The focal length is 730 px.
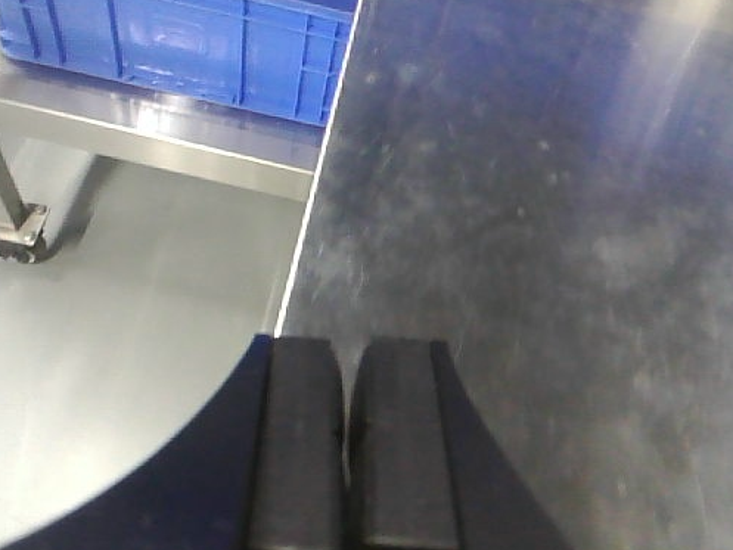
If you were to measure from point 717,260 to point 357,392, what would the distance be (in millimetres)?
255

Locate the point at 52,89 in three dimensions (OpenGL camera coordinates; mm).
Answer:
(-356, 211, -807)

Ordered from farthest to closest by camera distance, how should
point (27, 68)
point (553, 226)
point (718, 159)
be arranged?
point (27, 68), point (718, 159), point (553, 226)

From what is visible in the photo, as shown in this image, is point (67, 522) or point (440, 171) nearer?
point (67, 522)

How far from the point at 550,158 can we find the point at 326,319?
13.1cm

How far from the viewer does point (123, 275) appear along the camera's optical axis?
1214 millimetres

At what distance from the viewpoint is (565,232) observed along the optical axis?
306 millimetres

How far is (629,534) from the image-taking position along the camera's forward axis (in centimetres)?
24.9

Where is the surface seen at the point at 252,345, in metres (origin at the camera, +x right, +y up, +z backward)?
(-0.018, -0.011, -0.116)

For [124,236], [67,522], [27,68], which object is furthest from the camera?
[124,236]

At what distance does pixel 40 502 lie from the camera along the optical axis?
1.016 m

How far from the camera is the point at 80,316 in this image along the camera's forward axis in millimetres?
1166

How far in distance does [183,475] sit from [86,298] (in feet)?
3.880

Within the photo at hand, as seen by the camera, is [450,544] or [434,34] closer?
[450,544]

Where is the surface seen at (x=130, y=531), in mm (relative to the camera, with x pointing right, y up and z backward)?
(-23, -25, -71)

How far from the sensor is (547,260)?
29.7 cm

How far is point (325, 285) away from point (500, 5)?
0.636 feet

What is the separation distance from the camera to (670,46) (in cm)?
38.0

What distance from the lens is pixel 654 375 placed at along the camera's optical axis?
0.921ft

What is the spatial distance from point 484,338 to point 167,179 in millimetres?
1138

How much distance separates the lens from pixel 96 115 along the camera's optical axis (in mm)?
798

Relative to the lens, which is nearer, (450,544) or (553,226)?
(450,544)

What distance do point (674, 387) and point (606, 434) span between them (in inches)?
1.42
